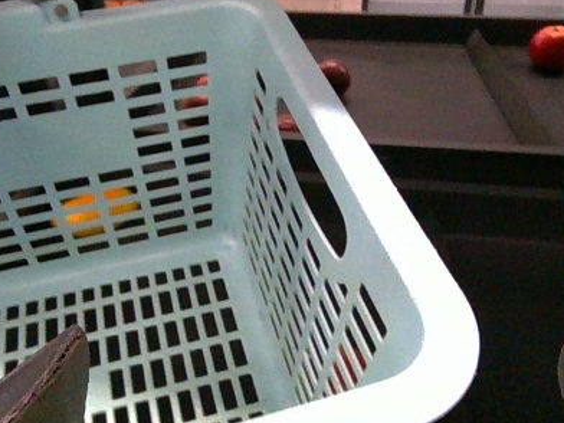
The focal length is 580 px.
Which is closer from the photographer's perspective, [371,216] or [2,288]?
[371,216]

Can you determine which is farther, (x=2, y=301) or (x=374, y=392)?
(x=2, y=301)

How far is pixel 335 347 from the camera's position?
273mm

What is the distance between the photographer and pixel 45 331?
1.331ft

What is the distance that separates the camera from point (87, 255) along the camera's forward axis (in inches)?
16.98

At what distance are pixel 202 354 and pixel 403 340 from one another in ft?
0.756

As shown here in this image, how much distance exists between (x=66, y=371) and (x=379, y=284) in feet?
0.484

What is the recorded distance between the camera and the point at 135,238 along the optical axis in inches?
17.47

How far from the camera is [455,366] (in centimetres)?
17.4

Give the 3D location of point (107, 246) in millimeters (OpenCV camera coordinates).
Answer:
(-134, 27, 437)

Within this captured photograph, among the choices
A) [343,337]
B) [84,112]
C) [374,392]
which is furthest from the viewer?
[84,112]

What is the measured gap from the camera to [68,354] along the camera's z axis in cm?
9.0

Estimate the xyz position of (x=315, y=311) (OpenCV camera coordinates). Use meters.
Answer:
(0.017, 0.052, 0.296)

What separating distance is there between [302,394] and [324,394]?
0.143 ft

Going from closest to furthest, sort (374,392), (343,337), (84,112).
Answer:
(374,392)
(343,337)
(84,112)

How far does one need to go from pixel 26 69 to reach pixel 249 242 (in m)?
0.184

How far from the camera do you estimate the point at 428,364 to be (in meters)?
0.174

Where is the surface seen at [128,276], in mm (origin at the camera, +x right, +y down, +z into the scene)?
(-118, 50, 438)

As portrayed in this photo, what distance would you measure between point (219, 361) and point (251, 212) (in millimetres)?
108

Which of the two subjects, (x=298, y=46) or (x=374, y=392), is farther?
(x=298, y=46)

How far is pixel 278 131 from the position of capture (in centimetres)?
32.7

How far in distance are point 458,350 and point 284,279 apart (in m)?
0.176

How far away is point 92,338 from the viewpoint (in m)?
0.398
